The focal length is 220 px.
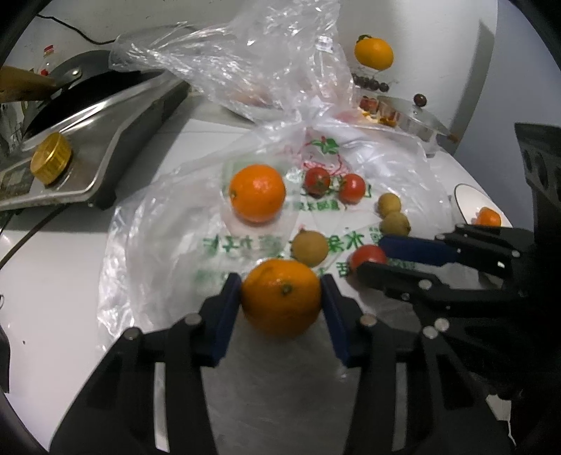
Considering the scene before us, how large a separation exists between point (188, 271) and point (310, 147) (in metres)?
0.164

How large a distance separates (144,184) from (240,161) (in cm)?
10.9

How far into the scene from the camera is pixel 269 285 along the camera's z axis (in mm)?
99

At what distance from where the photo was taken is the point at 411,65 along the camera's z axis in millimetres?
440

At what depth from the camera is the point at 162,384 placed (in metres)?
0.081

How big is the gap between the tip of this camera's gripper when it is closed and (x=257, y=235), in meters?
0.047

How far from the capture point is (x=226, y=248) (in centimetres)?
15.3

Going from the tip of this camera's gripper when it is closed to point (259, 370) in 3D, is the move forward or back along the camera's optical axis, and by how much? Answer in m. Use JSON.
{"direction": "back", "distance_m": 0.030}

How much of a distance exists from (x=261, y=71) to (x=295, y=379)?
31.4 centimetres

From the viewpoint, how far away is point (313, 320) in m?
0.104

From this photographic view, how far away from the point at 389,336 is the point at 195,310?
0.339ft

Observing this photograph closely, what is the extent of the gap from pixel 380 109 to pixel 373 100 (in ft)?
0.225

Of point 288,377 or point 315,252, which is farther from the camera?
point 315,252

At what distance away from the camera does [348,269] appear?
155 mm

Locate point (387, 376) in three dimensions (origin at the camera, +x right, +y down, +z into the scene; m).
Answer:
(0.033, 0.045, 0.047)

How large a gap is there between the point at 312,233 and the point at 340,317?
0.074 metres

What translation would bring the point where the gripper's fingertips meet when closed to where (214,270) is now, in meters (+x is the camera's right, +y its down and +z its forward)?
(-0.044, -0.004, 0.009)

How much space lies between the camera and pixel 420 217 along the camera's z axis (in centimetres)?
19.5

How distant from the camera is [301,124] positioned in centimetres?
19.6

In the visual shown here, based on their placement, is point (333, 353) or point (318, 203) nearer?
point (333, 353)

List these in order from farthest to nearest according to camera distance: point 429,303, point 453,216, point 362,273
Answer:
point 453,216 → point 362,273 → point 429,303

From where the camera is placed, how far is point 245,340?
0.367ft

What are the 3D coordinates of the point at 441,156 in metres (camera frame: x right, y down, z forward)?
(0.372, -0.160, 0.367)

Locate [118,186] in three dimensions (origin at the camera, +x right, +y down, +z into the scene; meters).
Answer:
(-0.178, -0.044, 0.186)

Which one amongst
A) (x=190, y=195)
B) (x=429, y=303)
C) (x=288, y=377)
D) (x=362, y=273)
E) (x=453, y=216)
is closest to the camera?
(x=429, y=303)

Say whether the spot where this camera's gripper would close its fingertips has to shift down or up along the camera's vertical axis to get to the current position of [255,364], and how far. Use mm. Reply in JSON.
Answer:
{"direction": "down", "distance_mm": 43}

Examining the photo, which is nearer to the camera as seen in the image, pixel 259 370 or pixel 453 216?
pixel 259 370
